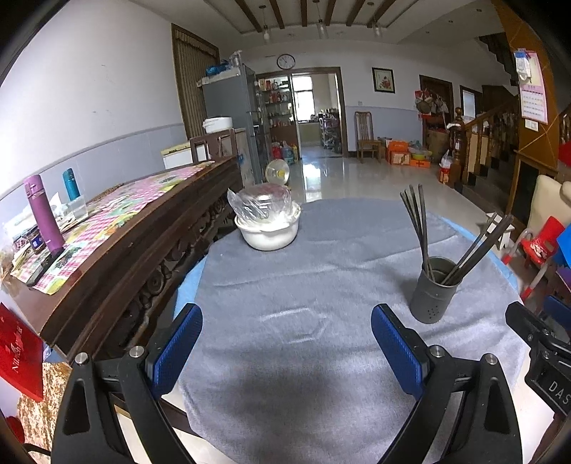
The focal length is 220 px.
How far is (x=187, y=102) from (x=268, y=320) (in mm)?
2723

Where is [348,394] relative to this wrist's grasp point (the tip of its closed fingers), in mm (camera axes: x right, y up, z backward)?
(92, -180, -121)

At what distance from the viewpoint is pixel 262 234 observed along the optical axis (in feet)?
1.79

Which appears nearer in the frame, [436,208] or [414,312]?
[414,312]

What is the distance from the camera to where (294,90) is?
3.81m

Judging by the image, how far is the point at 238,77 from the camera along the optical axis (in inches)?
85.28

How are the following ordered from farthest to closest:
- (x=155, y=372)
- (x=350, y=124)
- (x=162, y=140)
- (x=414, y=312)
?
(x=350, y=124)
(x=162, y=140)
(x=414, y=312)
(x=155, y=372)

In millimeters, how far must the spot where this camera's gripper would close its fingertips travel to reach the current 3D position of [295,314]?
287

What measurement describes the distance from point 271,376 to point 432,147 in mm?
5131

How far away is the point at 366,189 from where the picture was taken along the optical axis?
2.63m

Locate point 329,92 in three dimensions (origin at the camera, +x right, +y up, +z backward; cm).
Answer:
(94.3, 325.8, -377.4)

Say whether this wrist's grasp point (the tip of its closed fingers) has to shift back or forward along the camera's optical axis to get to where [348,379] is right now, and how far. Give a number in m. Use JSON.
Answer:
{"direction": "forward", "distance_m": 0.143}

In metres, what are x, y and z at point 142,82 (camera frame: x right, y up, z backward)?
(-1.281, 1.468, -1.243)

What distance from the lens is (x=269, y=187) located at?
55.2 centimetres

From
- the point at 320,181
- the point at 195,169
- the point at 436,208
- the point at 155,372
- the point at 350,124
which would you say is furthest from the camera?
the point at 350,124

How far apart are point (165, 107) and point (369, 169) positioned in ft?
10.47

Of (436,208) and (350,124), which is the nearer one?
(436,208)

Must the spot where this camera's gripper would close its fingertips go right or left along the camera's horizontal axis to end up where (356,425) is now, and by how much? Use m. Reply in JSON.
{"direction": "right", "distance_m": 0.096}

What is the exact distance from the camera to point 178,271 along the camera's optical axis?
532 millimetres

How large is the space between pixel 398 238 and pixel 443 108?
5274mm

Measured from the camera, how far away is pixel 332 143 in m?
4.56

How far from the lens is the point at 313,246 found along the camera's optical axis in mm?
584

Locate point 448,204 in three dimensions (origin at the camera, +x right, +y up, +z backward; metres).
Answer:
(1.953, 0.490, -2.054)

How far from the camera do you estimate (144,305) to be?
39.8cm

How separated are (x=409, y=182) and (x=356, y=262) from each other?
2.98m

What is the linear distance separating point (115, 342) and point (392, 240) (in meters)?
0.70
